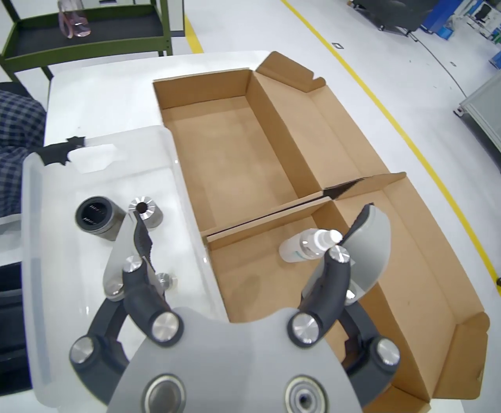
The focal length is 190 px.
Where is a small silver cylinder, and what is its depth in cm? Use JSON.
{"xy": [145, 205], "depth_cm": 28.2}
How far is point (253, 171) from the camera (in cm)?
38.4
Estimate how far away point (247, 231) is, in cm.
29.2
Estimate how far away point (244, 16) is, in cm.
183.5
